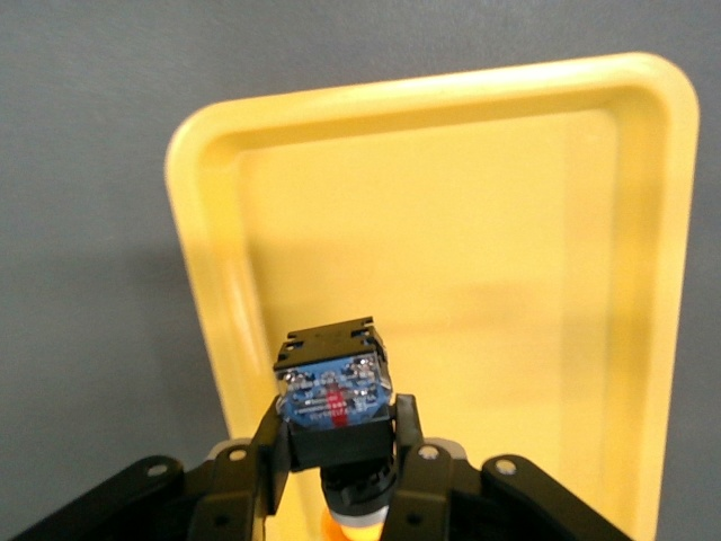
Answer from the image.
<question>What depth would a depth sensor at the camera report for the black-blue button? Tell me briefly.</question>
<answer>13.7 centimeters, roughly.</answer>
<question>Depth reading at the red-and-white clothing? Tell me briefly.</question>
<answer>I can't see the red-and-white clothing here.</answer>
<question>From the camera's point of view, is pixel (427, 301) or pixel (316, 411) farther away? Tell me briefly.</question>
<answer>Probably pixel (427, 301).</answer>
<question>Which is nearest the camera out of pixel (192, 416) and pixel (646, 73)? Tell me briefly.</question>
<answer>Pixel (646, 73) is in front.</answer>
